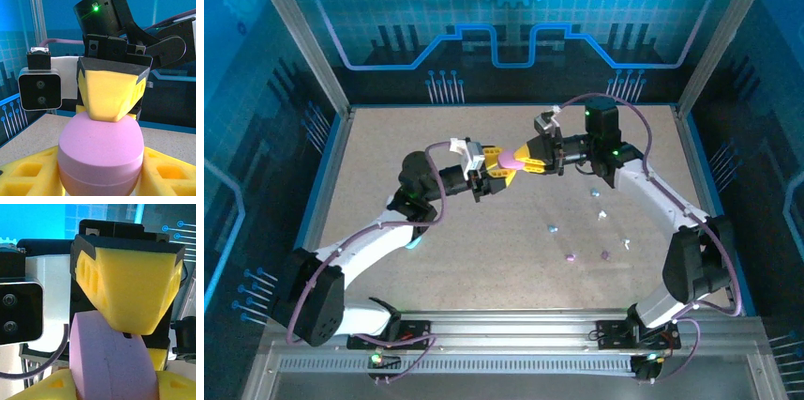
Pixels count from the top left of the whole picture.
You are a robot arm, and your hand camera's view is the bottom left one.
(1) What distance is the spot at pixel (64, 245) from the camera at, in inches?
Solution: I'd estimate 7.6 inches.
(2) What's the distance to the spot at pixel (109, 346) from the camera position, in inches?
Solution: It's about 3.5 inches away.
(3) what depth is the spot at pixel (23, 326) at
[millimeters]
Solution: Around 170 millimeters.
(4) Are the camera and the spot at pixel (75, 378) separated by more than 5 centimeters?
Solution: yes
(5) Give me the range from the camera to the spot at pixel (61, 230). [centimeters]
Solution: I'd say 72.1 centimeters.
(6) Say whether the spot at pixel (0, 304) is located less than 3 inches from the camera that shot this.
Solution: no
